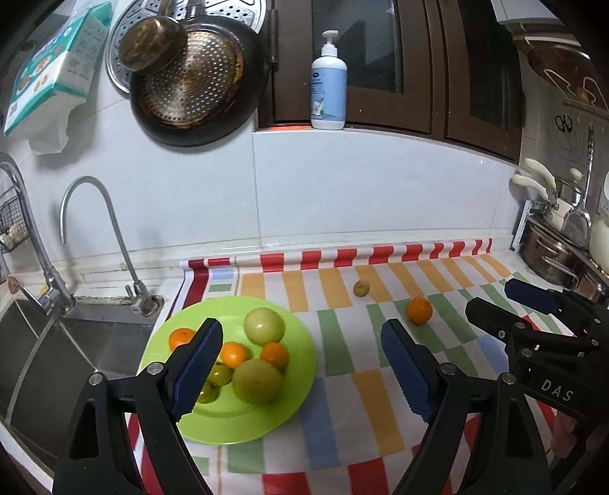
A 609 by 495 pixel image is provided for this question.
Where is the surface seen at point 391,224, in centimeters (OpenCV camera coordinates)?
(17.7, -6.7, 43.7)

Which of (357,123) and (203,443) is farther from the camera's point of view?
(357,123)

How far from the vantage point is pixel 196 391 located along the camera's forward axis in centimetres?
7.3

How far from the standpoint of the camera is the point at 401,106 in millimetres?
374

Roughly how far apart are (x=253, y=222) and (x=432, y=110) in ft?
1.49

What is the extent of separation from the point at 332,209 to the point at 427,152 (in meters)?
0.22

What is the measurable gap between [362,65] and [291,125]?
0.20 meters

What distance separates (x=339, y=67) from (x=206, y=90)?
209 mm

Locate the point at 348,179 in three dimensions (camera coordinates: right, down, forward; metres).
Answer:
(0.079, -0.136, 0.380)

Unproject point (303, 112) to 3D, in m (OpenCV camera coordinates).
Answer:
(0.003, -0.267, 0.368)

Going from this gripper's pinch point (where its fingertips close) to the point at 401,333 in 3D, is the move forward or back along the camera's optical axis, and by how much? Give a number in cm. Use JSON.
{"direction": "back", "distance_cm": 3.5}

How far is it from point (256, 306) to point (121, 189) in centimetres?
33.2

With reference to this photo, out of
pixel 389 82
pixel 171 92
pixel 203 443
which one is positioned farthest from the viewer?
pixel 389 82

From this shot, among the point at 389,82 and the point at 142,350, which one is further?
the point at 389,82

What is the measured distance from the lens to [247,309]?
0.33 metres

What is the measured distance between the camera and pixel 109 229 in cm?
35.8

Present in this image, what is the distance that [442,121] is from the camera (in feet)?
1.28

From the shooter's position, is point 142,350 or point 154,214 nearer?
point 142,350

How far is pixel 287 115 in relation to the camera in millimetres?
370

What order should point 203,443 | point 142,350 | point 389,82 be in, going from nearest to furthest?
point 203,443 < point 142,350 < point 389,82

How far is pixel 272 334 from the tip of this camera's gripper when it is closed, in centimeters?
14.9

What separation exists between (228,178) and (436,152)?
38.8cm

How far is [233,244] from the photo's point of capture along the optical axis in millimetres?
417

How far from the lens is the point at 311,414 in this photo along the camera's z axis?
20.6 centimetres

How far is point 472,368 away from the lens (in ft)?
0.74

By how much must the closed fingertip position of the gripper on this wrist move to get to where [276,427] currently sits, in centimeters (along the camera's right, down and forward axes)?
(-2.3, 12.5, 4.8)

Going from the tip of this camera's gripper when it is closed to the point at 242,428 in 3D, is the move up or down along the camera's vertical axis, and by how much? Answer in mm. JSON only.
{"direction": "down", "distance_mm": 129}
